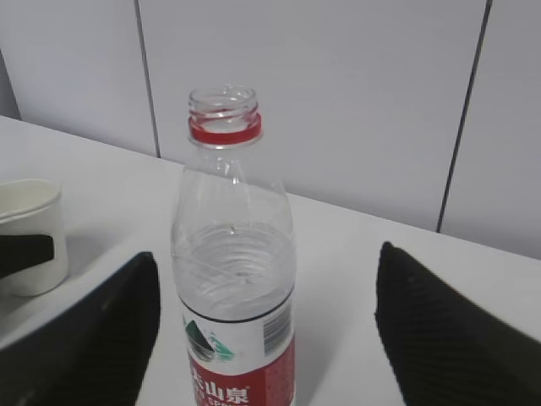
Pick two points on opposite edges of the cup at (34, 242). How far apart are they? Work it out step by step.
True size ≈ 10.7 cm
Opposite edges: (34, 179), (34, 294)
Size in the image = 294 − 179 = 115 px
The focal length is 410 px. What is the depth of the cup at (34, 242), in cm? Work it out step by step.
Depth = focal length × true size / size in the image = 410 × 10.7 / 115 = 38.1 cm
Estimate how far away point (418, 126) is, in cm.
45.0
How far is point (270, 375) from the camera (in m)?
0.23
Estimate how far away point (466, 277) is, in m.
0.41
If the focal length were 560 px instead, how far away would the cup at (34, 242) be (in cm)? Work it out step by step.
Depth = focal length × true size / size in the image = 560 × 10.7 / 115 = 52.1 cm
